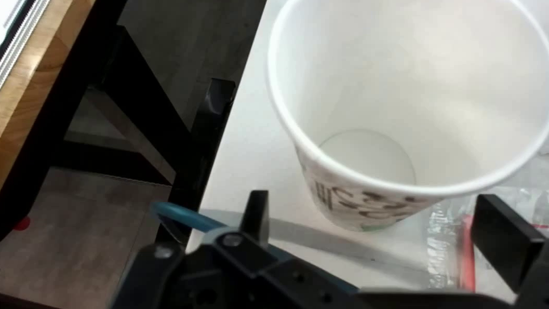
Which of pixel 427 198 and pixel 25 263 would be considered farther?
pixel 25 263

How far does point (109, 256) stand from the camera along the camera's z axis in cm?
108.1

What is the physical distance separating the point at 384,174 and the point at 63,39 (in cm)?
39.3

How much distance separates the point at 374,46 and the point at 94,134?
1.135 meters

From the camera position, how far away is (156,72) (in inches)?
52.05

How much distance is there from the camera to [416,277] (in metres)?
0.195

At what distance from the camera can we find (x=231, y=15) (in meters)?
1.416

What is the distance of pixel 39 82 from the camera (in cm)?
41.6

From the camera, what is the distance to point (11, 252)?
111.0 cm

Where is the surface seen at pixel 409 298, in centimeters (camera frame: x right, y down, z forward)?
(3.3, 3.6, 9.1)

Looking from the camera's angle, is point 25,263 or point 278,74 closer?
point 278,74

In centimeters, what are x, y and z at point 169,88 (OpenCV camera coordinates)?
(-34.5, -21.8, 129.5)

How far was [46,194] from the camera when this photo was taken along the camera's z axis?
1169 mm

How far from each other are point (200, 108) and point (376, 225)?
0.999 meters

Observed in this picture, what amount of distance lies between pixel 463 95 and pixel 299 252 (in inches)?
4.45

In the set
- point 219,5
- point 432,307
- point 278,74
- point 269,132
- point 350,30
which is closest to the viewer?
point 432,307

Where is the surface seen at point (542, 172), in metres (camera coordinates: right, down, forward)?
(0.157, 0.011, 0.213)

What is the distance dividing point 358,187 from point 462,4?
0.267 feet

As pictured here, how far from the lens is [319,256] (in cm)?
20.3

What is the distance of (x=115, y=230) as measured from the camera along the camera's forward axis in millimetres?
1108

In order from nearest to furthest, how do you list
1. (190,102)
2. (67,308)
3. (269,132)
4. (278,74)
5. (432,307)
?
1. (432,307)
2. (278,74)
3. (269,132)
4. (67,308)
5. (190,102)

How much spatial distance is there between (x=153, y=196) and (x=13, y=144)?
30.14 inches

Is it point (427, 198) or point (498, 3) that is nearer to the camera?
point (427, 198)
